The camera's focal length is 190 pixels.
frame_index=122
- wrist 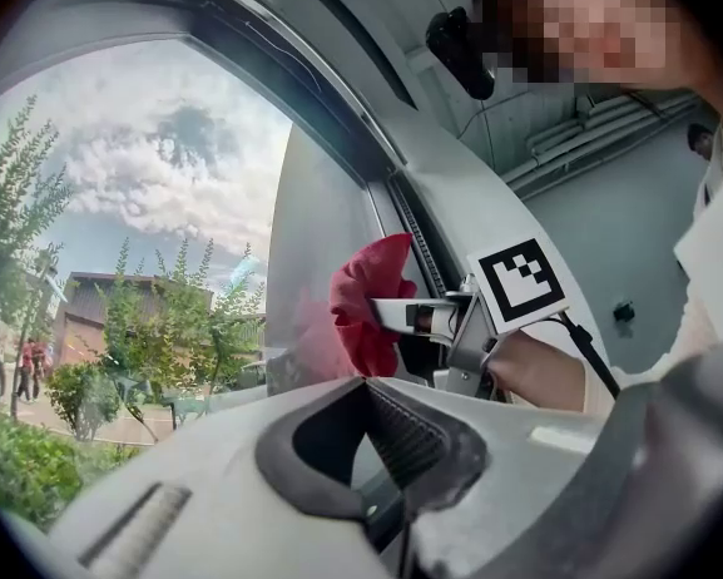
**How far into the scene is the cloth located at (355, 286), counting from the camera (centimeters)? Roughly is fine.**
around 20 centimeters

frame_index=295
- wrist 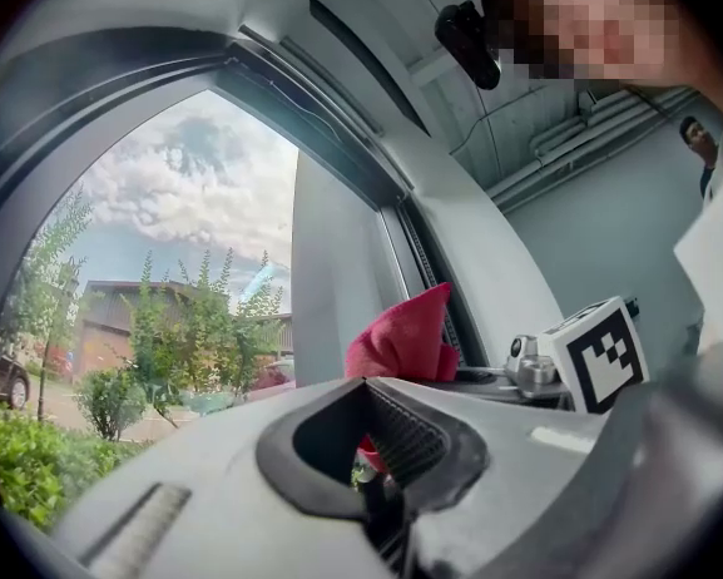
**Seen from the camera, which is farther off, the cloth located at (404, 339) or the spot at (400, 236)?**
the spot at (400, 236)

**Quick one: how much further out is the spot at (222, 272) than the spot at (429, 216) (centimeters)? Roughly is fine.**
around 127 centimeters

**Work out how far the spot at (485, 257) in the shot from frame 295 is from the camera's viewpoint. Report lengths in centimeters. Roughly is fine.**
around 48 centimeters

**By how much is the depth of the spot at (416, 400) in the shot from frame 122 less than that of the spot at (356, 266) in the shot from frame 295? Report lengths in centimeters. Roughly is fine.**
71 centimeters

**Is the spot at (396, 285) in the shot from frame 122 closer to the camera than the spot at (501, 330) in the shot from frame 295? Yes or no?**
yes

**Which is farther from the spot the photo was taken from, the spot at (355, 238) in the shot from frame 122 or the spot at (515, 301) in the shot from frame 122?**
the spot at (355, 238) in the shot from frame 122

